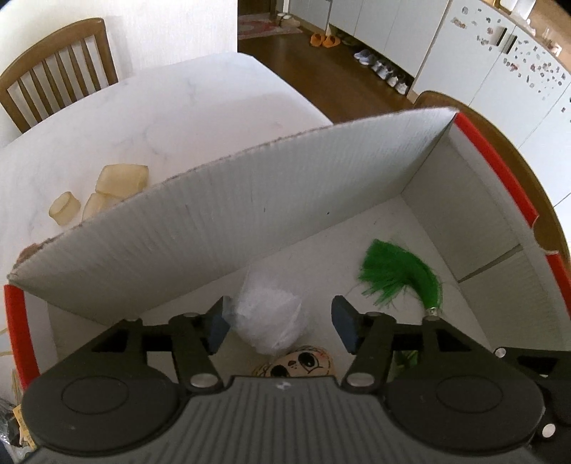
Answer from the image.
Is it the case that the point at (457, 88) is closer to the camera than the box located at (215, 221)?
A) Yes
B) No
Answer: B
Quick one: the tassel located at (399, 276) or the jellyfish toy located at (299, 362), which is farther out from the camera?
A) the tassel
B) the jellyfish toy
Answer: A
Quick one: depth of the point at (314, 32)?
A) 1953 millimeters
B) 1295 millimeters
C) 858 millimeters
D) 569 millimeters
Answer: A
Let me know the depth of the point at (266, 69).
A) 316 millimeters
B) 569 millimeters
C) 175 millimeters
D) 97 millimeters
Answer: A
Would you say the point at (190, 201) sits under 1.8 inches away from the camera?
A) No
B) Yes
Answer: A
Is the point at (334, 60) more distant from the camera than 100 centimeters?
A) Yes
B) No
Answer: A
